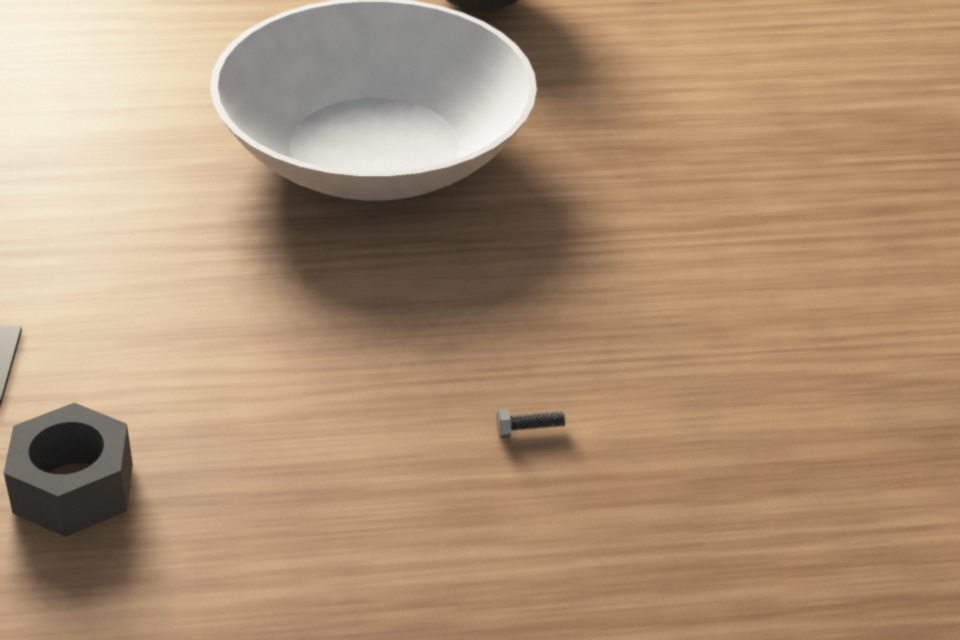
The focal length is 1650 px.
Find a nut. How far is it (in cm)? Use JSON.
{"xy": [62, 447], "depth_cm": 57.3}
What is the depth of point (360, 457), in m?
0.587
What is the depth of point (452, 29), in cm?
75.0
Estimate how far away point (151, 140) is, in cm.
72.9
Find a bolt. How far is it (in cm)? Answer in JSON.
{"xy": [527, 421], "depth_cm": 59.5}
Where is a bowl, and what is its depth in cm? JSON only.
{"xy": [373, 96], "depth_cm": 75.4}
